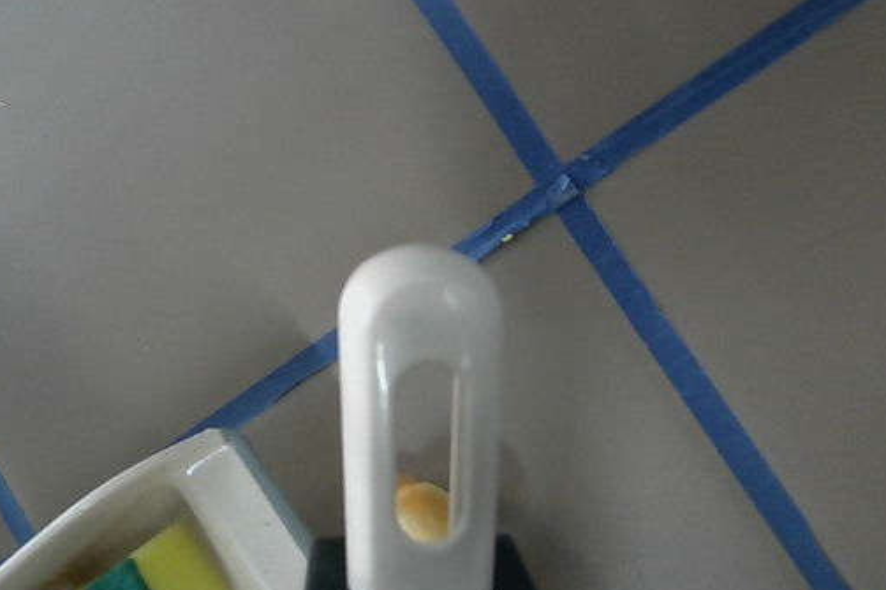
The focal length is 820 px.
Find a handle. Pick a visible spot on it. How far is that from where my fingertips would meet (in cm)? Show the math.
Where the fingertips would meet: pixel (413, 589), depth ≈ 16.0 cm
Handle: pixel (416, 305), depth ≈ 13.0 cm
Ahead = object depth - fingertip depth = 13.0 - 16.0 = -3.0 cm
Right of the fingertips ≈ -0.2 cm
Down from the fingertips ≈ -5.6 cm
Distance = √(ahead² + right² + down²) = √((-3.0)² + (-0.2)² + (-5.6)²) = 6.4 cm
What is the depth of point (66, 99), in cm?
31.0
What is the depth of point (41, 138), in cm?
31.4
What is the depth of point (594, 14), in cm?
25.2
